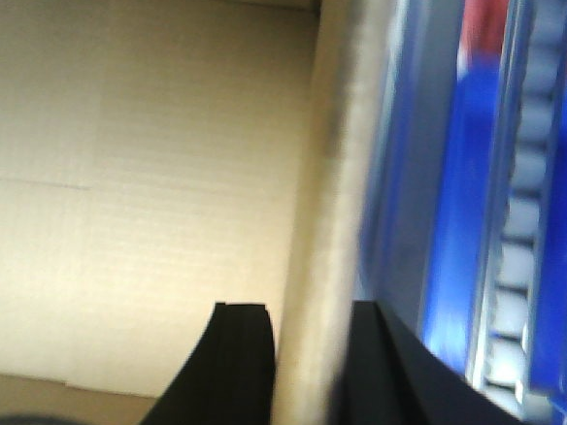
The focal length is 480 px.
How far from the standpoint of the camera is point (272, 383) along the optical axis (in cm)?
8.1

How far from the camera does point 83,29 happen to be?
1.010ft

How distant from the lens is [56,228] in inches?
12.34

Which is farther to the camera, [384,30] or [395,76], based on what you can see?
[395,76]

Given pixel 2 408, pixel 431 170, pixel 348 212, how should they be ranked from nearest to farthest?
1. pixel 348 212
2. pixel 2 408
3. pixel 431 170

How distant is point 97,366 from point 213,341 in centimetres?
25.2

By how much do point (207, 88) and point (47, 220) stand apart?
131 mm

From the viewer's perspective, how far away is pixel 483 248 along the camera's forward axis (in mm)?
368

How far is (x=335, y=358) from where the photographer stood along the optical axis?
0.253 ft

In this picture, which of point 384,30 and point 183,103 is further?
point 183,103

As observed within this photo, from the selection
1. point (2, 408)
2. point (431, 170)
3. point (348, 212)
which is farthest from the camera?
point (431, 170)

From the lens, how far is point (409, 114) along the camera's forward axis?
1.090ft

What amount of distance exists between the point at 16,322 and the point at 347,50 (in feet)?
1.030

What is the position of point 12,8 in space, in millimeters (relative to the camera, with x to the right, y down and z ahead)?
(-167, -126, 305)

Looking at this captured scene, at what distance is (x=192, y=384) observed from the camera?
7.9 centimetres

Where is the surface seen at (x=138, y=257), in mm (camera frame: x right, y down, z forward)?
(-91, 28, 310)

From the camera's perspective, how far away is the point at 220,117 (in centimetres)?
30.4

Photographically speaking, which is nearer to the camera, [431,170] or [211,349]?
[211,349]

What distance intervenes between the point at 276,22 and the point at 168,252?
0.159 m

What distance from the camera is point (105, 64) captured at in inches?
12.10

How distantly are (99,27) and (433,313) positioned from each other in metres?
0.294

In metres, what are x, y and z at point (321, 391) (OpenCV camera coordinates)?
(0.006, 0.027, 0.075)

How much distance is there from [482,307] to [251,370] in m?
0.320
